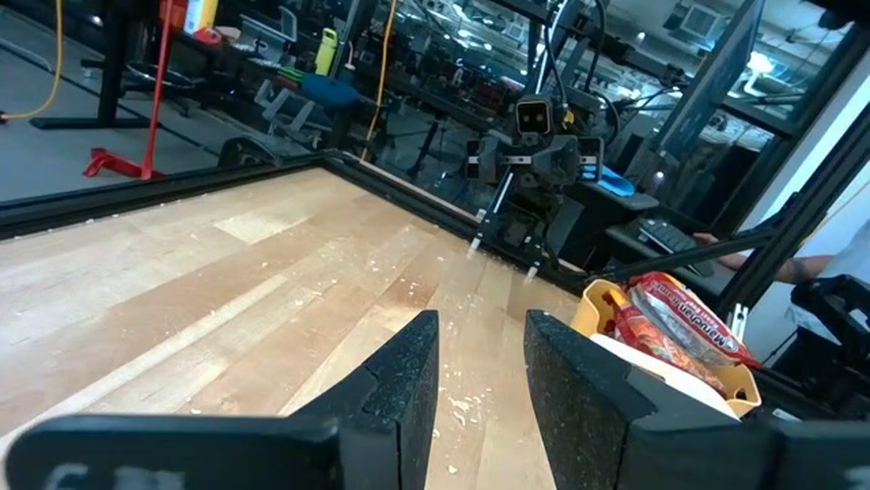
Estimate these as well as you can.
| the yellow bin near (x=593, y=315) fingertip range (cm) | 41.1 |
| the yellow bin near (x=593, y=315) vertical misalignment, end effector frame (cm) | 17.8 down |
